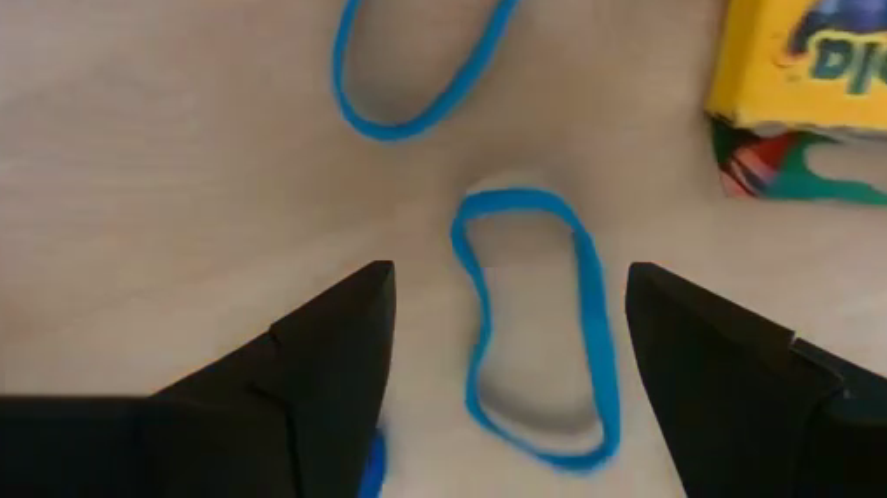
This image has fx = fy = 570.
Operator: For the fingertips to meet the yellow crayon box at (880,18), what sideways, vertical and forward/back shift is required?
Options: 6 centimetres right, 5 centimetres up, 0 centimetres forward | 6 centimetres left, 5 centimetres up, 0 centimetres forward | 6 centimetres left, 5 centimetres down, 0 centimetres forward | 6 centimetres right, 5 centimetres down, 0 centimetres forward
Robot: 6 centimetres right, 5 centimetres up, 0 centimetres forward
